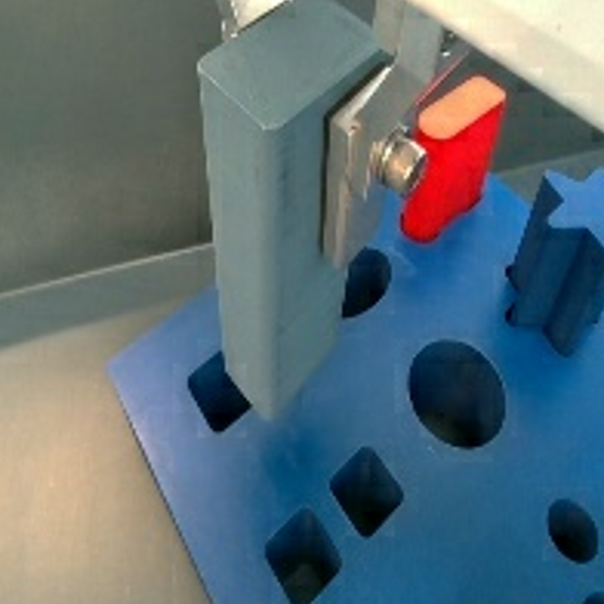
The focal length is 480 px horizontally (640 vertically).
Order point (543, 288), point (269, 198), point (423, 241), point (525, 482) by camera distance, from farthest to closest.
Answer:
point (423, 241) > point (543, 288) > point (525, 482) > point (269, 198)

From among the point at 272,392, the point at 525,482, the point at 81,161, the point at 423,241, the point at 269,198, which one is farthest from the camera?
the point at 81,161

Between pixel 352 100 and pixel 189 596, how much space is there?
189 millimetres

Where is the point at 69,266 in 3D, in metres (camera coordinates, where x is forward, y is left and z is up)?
(0.320, 0.158, 0.018)

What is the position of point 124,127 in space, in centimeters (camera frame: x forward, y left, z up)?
(29.2, 11.0, 8.1)

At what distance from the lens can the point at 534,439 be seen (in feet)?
0.682

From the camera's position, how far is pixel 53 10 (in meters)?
0.257

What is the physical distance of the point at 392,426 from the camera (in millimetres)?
211

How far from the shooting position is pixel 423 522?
0.191m

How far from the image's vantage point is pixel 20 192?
0.958ft

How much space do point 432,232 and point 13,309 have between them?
0.267m

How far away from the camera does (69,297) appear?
12.34 inches

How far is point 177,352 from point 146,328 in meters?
0.080

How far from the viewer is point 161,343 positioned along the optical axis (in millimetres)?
234

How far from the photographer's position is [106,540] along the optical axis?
0.236 meters

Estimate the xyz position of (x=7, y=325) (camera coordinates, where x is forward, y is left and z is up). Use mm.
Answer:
(303, 190, -11)

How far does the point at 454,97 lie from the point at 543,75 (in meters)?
0.188

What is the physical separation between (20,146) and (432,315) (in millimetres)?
250

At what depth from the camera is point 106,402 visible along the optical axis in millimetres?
275

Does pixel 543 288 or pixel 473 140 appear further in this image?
pixel 473 140

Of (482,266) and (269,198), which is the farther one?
(482,266)

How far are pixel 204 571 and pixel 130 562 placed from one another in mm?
71
